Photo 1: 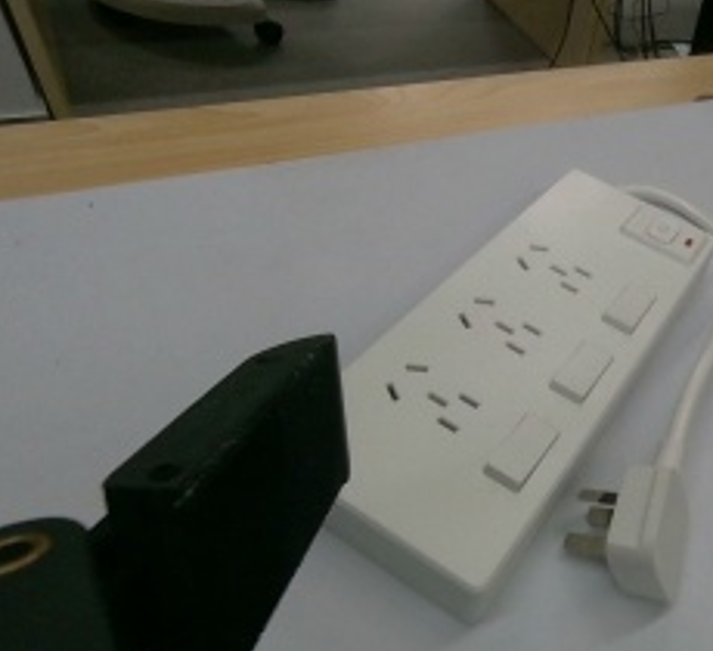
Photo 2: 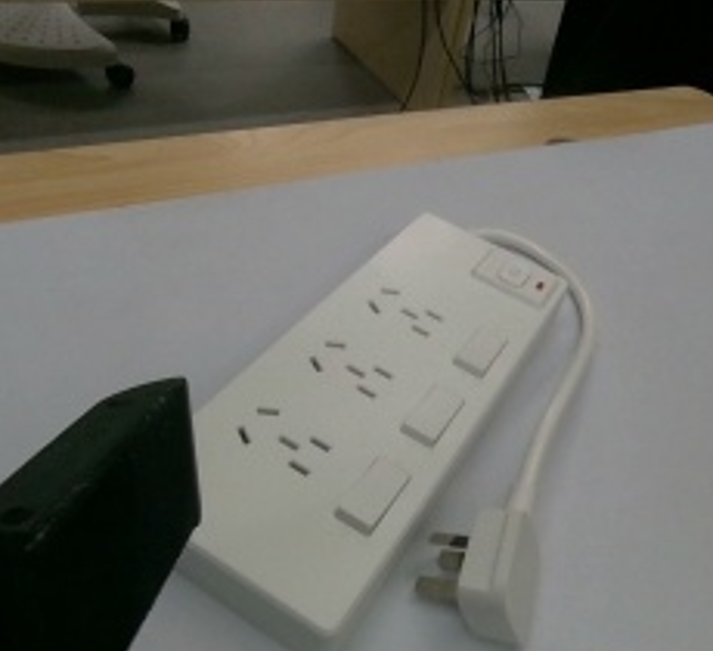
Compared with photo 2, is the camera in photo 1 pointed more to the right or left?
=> Left.
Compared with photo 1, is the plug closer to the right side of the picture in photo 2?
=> No.
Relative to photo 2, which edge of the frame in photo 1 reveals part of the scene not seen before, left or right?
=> Left.
